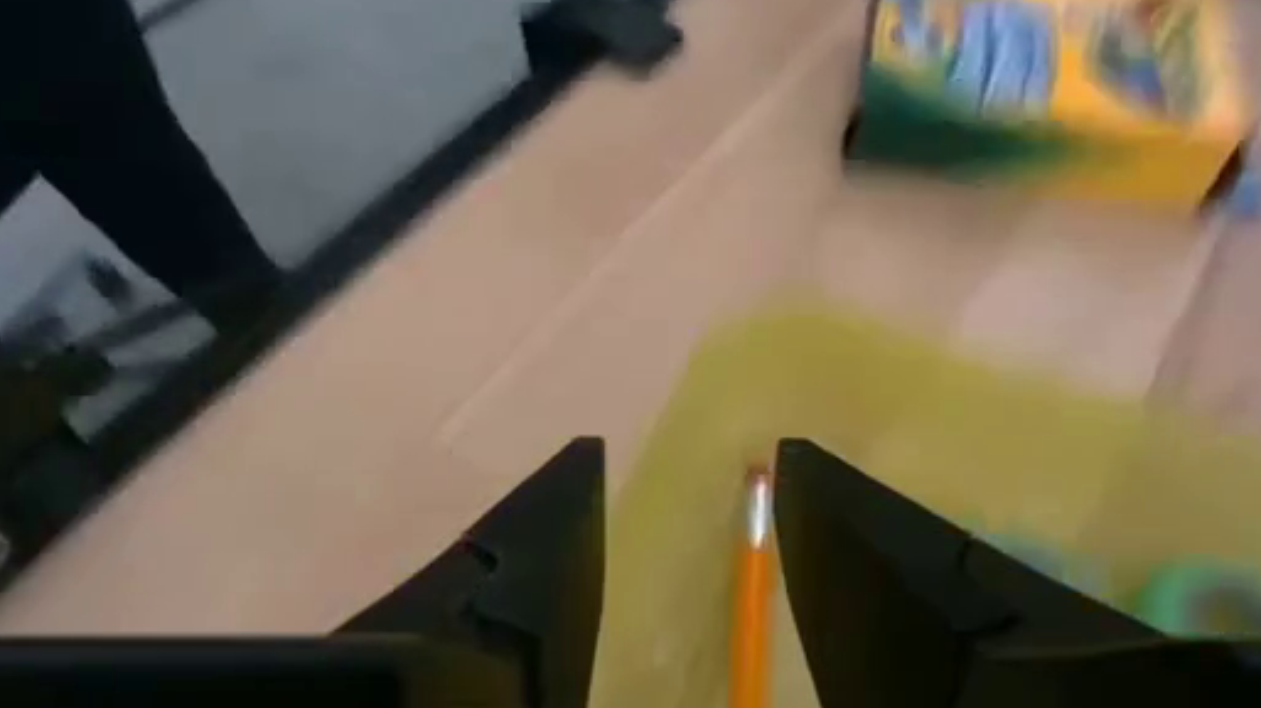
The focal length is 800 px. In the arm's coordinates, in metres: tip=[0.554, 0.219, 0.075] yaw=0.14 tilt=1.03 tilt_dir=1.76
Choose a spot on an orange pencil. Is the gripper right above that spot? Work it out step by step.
Orange pencil: at (753, 598)
Where the gripper would land: (701, 634)
Error right in the picture ≈ 0.011 m
Error up in the picture ≈ 0.006 m
Picture right, in the arm's axes = (cos(yaw), sin(yaw)) = (cos(0.14), sin(0.14)) = (0.990, 0.140)
Picture up, in the arm's axes = (-sin(yaw), cos(yaw)) = (-0.140, 0.990)
Move = error right · picture right + error up · picture up = 0.011 · (0.990, 0.140) + 0.006 · (-0.140, 0.990) = (0.010, 0.007) m
Goal = tip + move = (0.554, 0.219) + (0.010, 0.007) = (0.564, 0.226) m
Distance to move = √(0.010² + 0.007²) = 0.012 m
Lined up (within 0.02 m)? 0.012 < 0.02, so yes
